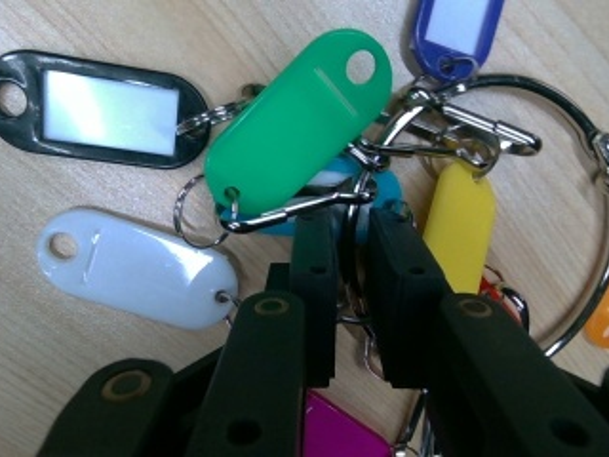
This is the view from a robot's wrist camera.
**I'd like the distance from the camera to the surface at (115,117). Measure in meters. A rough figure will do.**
0.09 meters

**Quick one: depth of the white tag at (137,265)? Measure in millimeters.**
103 millimeters

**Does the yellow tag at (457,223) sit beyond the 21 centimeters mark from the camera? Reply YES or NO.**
NO

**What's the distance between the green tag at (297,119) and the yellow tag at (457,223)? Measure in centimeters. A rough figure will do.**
5 centimeters

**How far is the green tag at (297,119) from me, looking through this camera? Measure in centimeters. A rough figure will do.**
9 centimeters

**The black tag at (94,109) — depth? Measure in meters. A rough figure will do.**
0.09 meters

